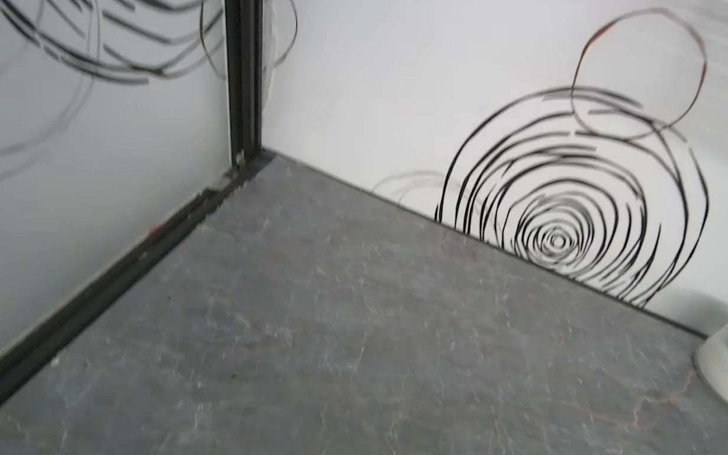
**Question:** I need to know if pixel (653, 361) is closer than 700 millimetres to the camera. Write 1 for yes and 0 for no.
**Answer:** 1

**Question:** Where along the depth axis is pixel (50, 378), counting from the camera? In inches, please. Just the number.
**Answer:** 11.2

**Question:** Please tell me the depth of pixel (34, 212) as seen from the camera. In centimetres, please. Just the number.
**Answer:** 33.1

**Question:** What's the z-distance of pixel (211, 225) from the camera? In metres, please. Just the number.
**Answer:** 0.423

